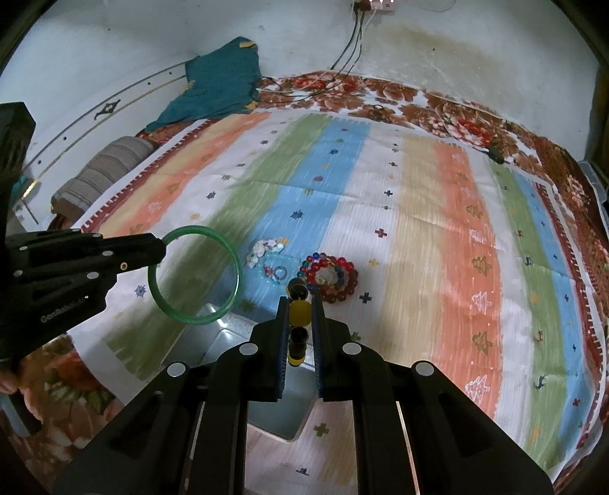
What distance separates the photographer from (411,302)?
0.934 ft

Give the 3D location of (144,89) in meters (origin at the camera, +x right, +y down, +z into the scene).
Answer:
(-0.752, -0.752, 0.716)

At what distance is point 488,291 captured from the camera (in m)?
0.280

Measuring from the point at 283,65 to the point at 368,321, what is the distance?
1.119 meters

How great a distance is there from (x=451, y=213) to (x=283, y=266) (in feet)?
1.072

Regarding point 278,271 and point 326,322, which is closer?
point 326,322

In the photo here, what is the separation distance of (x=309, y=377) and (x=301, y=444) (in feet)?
0.260

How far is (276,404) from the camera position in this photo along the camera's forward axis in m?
0.212

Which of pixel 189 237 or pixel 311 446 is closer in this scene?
pixel 311 446

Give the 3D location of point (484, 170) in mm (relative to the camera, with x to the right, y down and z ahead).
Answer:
(502, -217, 481)

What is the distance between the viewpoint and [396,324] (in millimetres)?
267

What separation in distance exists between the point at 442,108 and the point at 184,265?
94.2 cm

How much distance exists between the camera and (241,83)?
786 millimetres

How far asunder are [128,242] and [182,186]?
1.364ft

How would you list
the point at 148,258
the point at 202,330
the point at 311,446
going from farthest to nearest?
the point at 202,330, the point at 311,446, the point at 148,258

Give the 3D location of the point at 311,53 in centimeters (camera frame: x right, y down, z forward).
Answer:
(3.6, -85.9, 76.1)

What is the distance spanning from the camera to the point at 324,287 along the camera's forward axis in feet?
1.009

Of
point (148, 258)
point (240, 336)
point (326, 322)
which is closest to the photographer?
point (326, 322)

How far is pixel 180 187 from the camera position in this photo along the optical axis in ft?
1.548

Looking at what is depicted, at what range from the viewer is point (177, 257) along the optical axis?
0.344 meters

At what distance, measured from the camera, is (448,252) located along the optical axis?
1.076ft

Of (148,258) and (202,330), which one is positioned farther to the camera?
(202,330)
